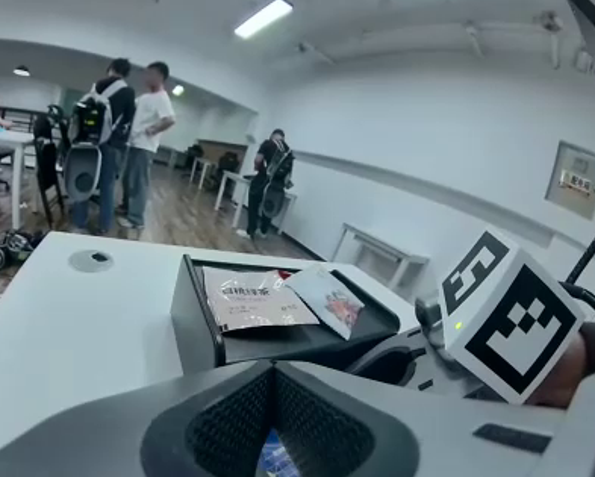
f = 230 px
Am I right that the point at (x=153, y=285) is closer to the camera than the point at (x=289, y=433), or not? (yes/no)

no

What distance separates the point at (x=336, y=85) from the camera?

The camera is separated from the point at (x=336, y=85) by 3.2 m.

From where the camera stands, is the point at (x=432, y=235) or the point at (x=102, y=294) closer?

Between the point at (x=432, y=235) and the point at (x=102, y=294), the one closer to the camera is the point at (x=102, y=294).

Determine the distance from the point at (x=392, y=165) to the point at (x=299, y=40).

The real-world distance between the point at (x=392, y=165) and the point at (x=299, y=40) is approximately 2.5 m.

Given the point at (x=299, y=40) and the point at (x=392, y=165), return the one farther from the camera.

Comparing the point at (x=392, y=165) and the point at (x=299, y=40), the more distant object is the point at (x=299, y=40).

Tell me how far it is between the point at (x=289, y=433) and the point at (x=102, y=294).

A string stretched from the point at (x=289, y=433) to the point at (x=102, y=294) would measure 0.3 m.

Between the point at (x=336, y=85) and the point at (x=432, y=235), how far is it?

The 3D distance between the point at (x=432, y=235) and the point at (x=336, y=85) comes to 2.6 m.

